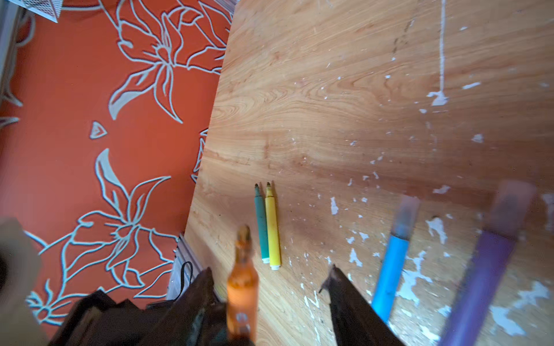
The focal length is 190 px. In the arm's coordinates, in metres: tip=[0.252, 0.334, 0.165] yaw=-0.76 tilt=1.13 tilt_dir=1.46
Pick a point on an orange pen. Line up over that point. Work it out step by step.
Orange pen: pixel (242, 287)
Spot straight below the gripper: (268, 278)
Offset right in the picture: about 0.001 m
Offset up in the picture: about -0.002 m
Picture right, in the arm's axes = (cos(yaw), sin(yaw)) = (cos(-0.76), sin(-0.76)) = (0.725, -0.689)
Picture up, in the arm's axes = (-sin(yaw), cos(yaw)) = (0.689, 0.725)
Move = offset right * picture right + offset up * picture up = 0.001 * (0.725, -0.689) + (-0.002) * (0.689, 0.725) = (-0.001, -0.002) m
Goal = tip + move = (0.252, 0.334) + (-0.001, -0.002) = (0.251, 0.332) m
Length of the move = sqrt((-0.001)^2 + (-0.002)^2) = 0.002 m
Lined up before moving (within 0.02 m)? 0.002 < 0.02, so yes
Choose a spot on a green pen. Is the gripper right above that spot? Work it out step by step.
Green pen: pixel (261, 228)
Spot straight below the gripper: (268, 278)
Offset right in the picture: about -0.179 m
Offset up in the picture: about 0.033 m
Picture right, in the arm's axes = (cos(yaw), sin(yaw)) = (cos(-0.76), sin(-0.76)) = (0.725, -0.689)
Picture up, in the arm's axes = (-sin(yaw), cos(yaw)) = (0.689, 0.725)
Move = offset right * picture right + offset up * picture up = -0.179 * (0.725, -0.689) + 0.033 * (0.689, 0.725) = (-0.107, 0.147) m
Goal = tip + move = (0.252, 0.334) + (-0.107, 0.147) = (0.145, 0.481) m
Length of the move = sqrt((-0.107)^2 + 0.147^2) = 0.182 m
Lined up (within 0.02 m)? 0.182 >= 0.02, so no
